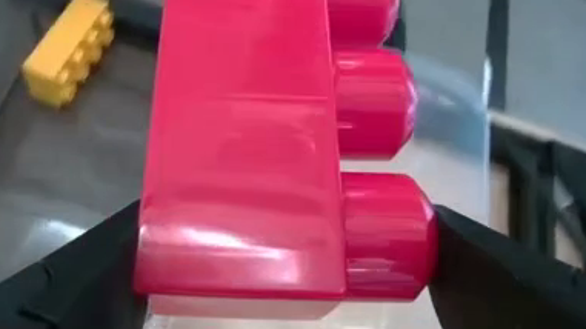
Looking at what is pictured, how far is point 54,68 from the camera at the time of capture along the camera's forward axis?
0.264 m

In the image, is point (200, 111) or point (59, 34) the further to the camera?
point (59, 34)

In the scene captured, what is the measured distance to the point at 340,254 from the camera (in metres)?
0.090

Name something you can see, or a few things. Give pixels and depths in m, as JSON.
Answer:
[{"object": "yellow brick", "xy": [69, 46], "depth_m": 0.272}, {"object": "end stud", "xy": [388, 228], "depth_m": 0.096}, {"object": "red brick", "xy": [249, 103], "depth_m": 0.100}]

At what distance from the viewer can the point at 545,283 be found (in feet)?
0.243

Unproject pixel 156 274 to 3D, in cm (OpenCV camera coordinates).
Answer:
(-2.3, 1.9, 8.4)

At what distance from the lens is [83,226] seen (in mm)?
272

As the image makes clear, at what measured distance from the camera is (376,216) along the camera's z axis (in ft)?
0.316

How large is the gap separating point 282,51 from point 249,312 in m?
0.054

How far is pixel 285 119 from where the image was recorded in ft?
0.325

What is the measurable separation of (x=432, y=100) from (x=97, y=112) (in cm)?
21.1

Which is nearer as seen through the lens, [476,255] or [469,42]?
[476,255]

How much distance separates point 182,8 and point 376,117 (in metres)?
0.049

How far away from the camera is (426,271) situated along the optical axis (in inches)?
3.88

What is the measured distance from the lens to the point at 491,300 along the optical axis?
0.084 metres

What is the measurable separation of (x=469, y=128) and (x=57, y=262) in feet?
1.014

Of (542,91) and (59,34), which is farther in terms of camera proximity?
(542,91)

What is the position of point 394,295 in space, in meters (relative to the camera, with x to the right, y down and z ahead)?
(0.019, 0.025, 0.098)
